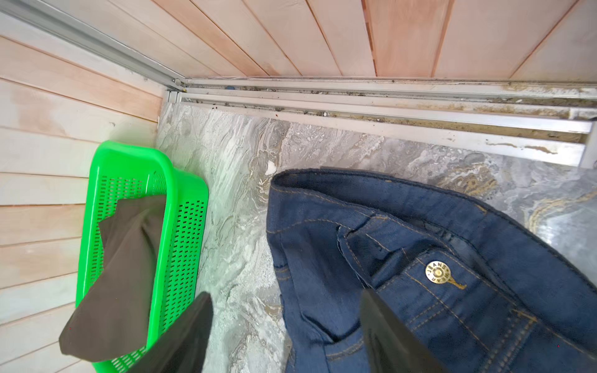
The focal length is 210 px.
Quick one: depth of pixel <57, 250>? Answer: 0.405 metres.
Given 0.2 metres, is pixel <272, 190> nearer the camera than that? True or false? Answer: True.
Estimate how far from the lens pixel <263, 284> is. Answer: 0.315 metres.
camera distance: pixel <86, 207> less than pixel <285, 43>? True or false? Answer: False.
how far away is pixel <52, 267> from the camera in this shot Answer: 0.404 metres.
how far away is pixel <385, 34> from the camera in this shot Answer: 0.215 metres.
